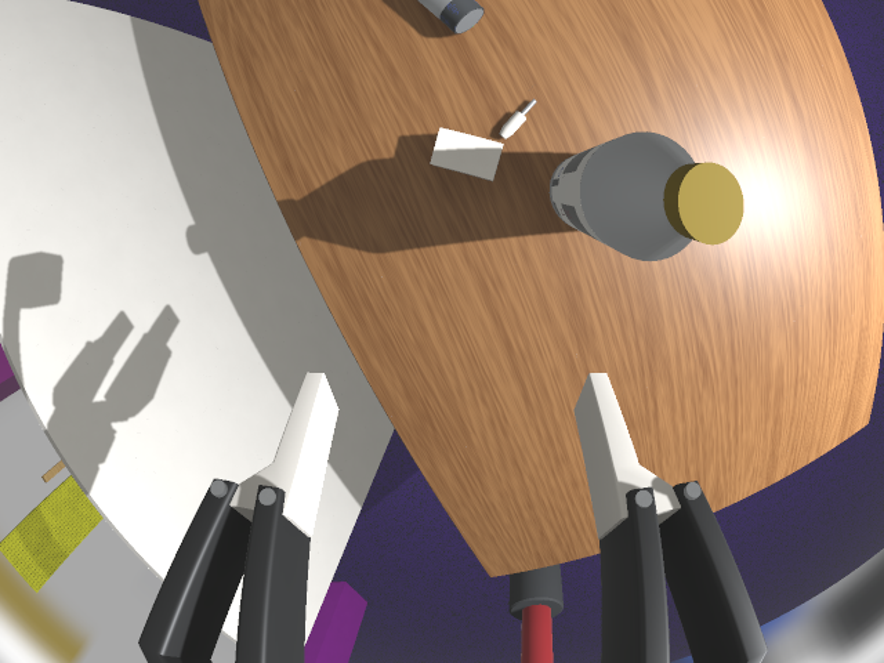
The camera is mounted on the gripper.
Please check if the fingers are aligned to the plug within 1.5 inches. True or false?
false
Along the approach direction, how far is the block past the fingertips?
Still 8.5 inches.
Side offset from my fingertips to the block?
Something like 0.3 inches to the right.
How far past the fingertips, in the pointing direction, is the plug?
Close to 9.6 inches.
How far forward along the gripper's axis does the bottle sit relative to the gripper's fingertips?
2.7 inches along the approach axis.
